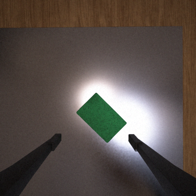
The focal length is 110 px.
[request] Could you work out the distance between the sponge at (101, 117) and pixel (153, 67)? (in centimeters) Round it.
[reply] 19 centimeters.
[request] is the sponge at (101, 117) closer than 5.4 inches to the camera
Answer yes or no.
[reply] No.
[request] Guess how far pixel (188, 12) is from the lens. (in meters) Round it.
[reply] 0.99 meters.
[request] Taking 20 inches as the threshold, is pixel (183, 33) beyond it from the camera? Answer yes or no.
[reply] Yes.
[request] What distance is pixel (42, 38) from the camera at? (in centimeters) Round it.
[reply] 27 centimeters.
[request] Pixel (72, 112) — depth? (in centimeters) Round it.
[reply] 28 centimeters.
